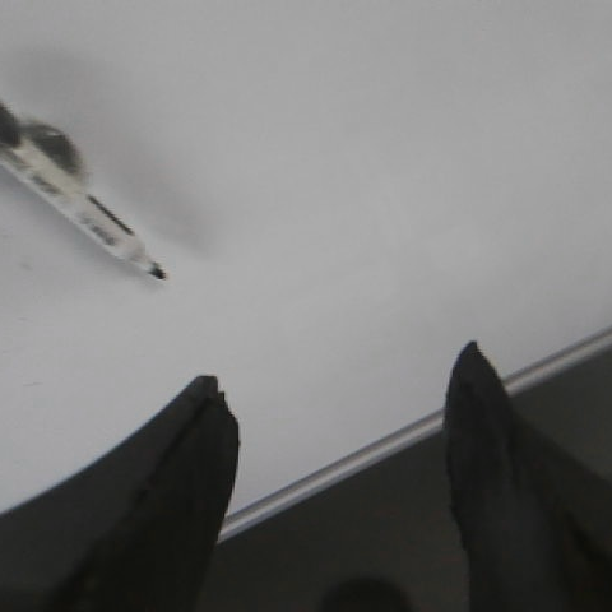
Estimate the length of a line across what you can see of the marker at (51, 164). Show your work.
Real size ≈ 2.8 cm
Opposite edges: (33, 189), (69, 142)
Apparent size = √((69 − 33)² + (189 − 142)²) = 59 px
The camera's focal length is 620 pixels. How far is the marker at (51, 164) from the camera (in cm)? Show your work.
Depth = focal length × real size / apparent size = 620 × 2.8 / 59 = 29.4 cm
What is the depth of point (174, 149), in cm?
31.4
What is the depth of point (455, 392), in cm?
11.9
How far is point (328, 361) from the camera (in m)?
0.40
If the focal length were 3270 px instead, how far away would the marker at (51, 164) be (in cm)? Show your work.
Depth = focal length × real size / apparent size = 3270 × 2.8 / 59 = 155.2 cm
